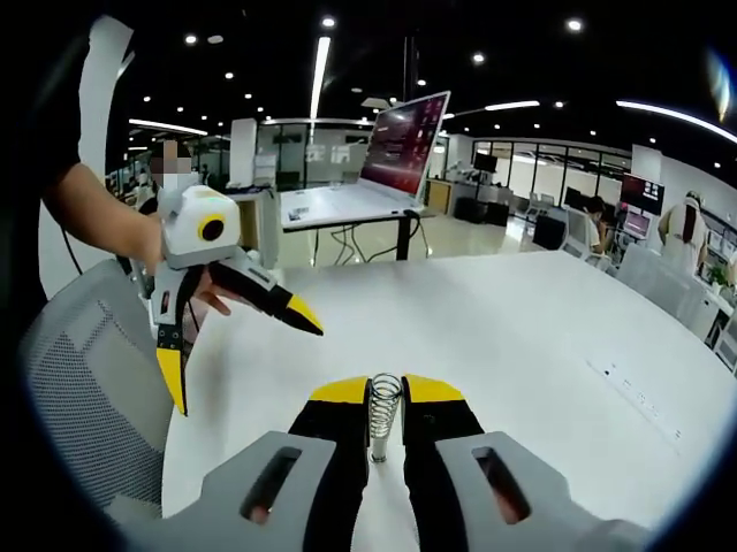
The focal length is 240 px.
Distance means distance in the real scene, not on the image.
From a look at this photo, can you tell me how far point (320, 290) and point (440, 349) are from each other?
249 millimetres

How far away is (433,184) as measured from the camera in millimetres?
4985

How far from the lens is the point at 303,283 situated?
478mm

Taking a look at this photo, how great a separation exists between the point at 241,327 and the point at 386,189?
41.8 cm

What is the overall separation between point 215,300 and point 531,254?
3.077 ft

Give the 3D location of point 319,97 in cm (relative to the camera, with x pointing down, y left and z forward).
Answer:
(-377.4, 127.4, 420.2)

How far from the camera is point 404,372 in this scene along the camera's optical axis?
0.928 ft

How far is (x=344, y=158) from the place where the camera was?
537.3 centimetres

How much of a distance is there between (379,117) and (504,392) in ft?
2.42

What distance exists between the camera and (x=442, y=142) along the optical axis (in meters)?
5.40

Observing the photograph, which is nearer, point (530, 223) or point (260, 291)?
point (260, 291)

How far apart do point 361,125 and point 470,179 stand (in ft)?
9.44

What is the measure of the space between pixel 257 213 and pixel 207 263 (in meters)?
1.87

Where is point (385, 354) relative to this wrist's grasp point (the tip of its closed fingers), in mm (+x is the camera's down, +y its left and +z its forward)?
(50, -5, 185)

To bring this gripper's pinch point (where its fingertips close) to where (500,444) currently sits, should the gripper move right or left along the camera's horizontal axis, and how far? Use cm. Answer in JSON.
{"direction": "right", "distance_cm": 3.1}

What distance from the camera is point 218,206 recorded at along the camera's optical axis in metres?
0.17

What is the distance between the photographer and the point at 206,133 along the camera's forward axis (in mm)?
4002

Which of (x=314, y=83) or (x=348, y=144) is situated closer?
(x=314, y=83)

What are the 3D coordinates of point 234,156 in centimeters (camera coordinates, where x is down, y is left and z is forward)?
(-257.5, 324.7, 437.1)

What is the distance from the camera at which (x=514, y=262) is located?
0.68 meters

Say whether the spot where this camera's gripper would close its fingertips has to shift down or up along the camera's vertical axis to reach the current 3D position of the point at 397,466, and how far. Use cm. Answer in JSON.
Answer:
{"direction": "down", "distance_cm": 11.5}

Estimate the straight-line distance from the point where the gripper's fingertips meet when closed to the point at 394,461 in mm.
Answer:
122

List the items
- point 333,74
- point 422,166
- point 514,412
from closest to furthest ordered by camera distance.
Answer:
point 514,412 < point 422,166 < point 333,74

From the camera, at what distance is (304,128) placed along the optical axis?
4.92 m

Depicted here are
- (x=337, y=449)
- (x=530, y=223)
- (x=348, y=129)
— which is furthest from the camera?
(x=348, y=129)

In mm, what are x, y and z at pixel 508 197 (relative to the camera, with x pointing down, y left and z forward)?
(-1662, -2926, 4764)

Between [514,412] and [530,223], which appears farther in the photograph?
[530,223]
